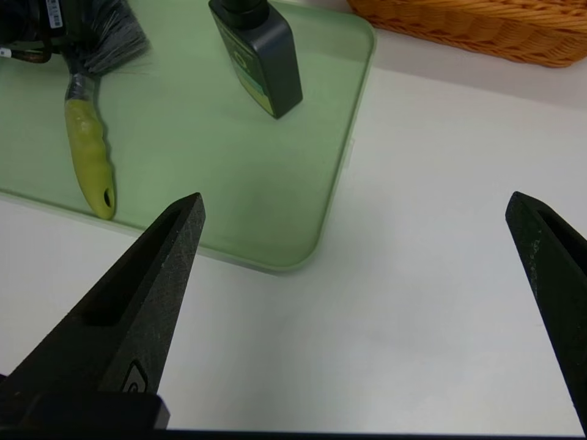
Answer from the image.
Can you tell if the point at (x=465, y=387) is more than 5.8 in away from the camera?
yes

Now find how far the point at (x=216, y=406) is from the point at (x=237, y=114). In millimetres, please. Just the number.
261

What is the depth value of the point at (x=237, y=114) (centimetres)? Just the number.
39

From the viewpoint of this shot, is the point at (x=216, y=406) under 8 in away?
no

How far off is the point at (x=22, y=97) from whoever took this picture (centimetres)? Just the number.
42

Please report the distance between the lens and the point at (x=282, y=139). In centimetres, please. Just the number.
38

